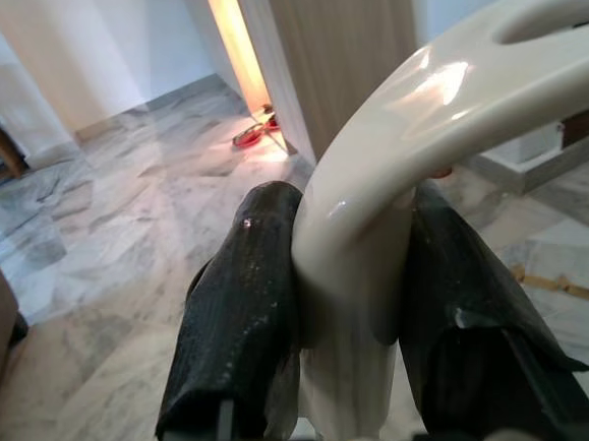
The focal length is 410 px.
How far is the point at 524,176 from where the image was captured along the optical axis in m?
1.124

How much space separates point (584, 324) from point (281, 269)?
1.029m

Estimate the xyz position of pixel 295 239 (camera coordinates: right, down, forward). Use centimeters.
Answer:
(0.0, 0.3, 6.7)

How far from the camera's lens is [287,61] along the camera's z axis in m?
1.201

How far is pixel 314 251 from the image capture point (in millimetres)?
63

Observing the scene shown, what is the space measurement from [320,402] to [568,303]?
1.014 meters

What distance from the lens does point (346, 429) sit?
3.81 inches

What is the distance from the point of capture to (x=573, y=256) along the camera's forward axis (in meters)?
0.976

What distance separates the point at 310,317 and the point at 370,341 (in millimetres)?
13

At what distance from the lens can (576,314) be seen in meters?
0.883

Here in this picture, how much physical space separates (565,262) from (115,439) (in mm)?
1122

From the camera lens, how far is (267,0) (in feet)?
3.671

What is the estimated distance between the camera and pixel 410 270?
6.9cm

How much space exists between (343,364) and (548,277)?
1051 millimetres

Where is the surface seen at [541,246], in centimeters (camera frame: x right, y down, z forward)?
(61.3, 6.4, 101.8)

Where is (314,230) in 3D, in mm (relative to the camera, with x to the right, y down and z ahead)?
(3, 1, 61)

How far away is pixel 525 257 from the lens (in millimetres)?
1008
